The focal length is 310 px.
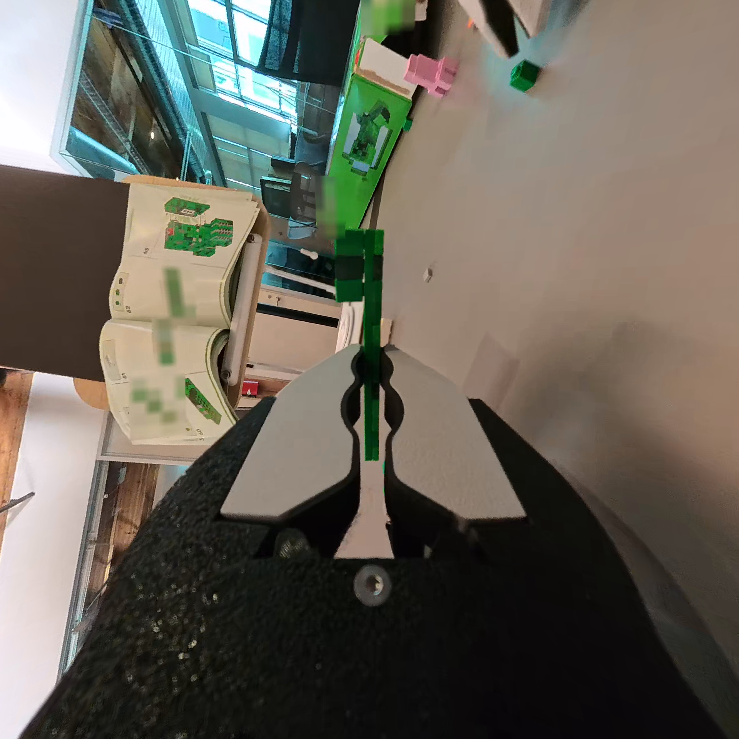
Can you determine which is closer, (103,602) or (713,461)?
(103,602)

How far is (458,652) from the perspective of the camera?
0.043 m

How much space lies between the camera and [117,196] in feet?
1.454

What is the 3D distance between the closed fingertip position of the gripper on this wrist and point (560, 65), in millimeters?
161

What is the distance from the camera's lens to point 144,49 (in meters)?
3.519

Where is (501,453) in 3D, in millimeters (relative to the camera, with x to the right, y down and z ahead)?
(33, 21, 78)

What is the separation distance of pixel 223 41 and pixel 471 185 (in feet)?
21.652

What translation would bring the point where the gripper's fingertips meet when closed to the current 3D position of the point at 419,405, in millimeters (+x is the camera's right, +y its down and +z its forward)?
(15, 20, -51)

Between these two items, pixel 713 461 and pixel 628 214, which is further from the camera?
pixel 628 214

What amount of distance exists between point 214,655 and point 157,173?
250.86 inches

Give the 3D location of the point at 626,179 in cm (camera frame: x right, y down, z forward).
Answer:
(8.8, -6.5, 10.6)

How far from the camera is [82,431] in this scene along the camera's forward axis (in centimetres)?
323.9

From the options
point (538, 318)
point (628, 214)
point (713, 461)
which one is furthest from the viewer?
point (538, 318)

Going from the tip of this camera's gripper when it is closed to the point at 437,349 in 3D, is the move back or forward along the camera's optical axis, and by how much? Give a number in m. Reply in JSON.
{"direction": "forward", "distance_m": 0.070}

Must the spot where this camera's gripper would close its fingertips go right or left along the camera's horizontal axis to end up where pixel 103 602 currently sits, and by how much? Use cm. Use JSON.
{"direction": "left", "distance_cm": 4.4}

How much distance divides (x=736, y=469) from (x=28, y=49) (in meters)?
3.659

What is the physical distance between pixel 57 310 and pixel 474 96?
56.6cm

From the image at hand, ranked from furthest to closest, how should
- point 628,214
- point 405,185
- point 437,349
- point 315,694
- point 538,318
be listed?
point 405,185, point 437,349, point 538,318, point 628,214, point 315,694

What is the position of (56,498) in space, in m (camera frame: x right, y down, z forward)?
(-3.207, 1.320, 3.180)

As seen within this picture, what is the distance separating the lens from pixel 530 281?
0.141 m

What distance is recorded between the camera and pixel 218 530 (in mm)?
61

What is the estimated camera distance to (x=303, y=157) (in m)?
3.713

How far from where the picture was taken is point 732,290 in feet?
0.250

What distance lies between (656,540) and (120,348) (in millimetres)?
522

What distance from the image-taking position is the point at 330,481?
7.0 centimetres

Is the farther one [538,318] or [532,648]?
[538,318]

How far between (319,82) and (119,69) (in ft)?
15.301
